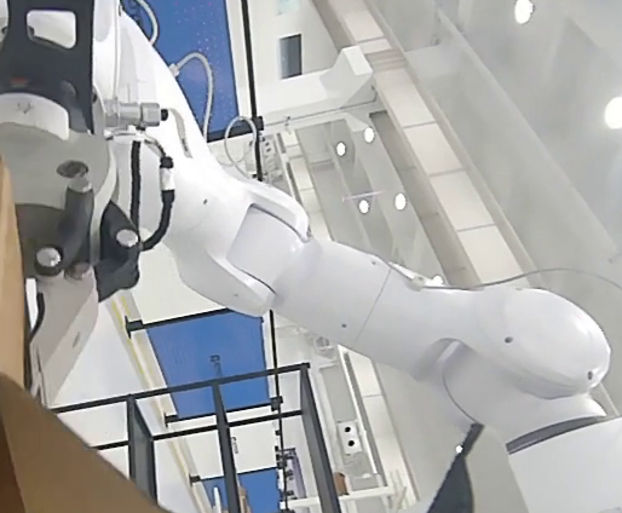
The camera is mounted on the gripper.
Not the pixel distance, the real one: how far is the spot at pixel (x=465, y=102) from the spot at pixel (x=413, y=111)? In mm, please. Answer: 511 millimeters.
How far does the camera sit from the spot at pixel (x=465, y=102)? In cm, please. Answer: 599.7 centimeters.
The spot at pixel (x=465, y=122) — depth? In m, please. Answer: 6.060 meters.
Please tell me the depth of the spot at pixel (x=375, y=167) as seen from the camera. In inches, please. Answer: 258.4 inches.
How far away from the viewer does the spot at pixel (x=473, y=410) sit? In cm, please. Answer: 56.7 centimeters.
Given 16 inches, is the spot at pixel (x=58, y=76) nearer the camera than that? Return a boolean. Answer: True
